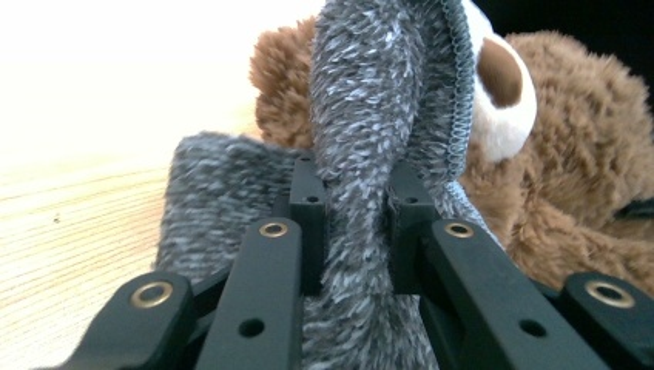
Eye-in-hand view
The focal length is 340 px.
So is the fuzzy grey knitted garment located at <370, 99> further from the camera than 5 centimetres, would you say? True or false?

True.

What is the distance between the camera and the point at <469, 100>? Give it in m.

Approx. 0.124 metres.

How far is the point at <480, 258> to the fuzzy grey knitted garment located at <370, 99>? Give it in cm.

Approx. 5.6 centimetres.

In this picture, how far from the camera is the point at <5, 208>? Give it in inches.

Approx. 6.1 inches.

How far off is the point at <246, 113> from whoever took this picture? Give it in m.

Approx. 0.248 metres.

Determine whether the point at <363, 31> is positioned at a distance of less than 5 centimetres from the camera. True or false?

False.

